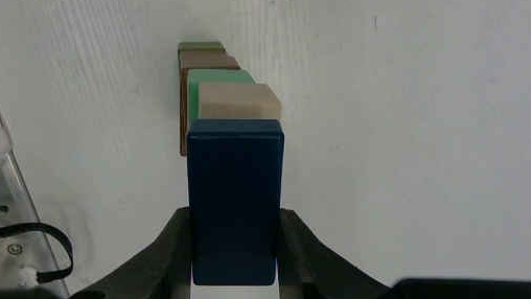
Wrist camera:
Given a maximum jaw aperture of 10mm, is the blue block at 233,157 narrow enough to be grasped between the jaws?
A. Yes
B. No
B
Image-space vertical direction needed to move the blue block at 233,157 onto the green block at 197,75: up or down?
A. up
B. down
A
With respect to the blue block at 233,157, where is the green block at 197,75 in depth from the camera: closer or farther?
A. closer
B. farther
B
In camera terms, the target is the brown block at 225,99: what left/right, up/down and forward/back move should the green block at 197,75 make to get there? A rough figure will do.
14mm to the right / 16mm down / 33mm back
